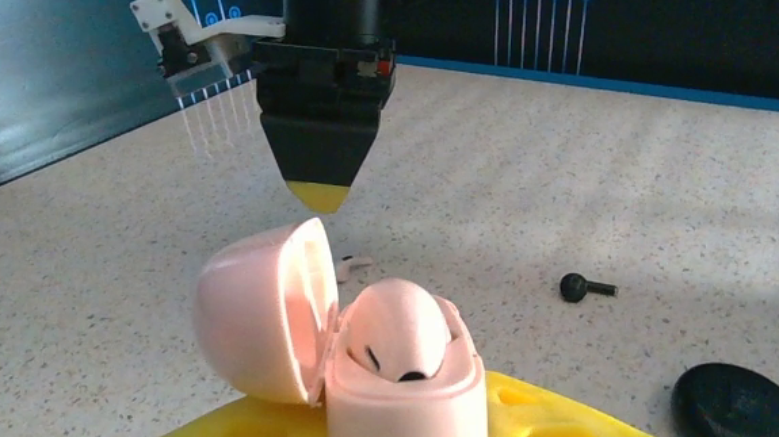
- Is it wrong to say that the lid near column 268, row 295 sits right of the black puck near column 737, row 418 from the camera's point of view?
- Yes
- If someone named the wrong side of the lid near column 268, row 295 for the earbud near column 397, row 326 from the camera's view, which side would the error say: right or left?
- Left
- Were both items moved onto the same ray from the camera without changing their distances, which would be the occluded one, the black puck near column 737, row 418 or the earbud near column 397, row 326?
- The black puck
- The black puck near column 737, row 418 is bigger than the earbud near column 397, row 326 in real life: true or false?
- True
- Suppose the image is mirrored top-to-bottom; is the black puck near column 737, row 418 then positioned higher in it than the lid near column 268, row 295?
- Yes
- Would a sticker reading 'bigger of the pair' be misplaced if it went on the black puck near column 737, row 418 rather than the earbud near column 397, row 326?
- No
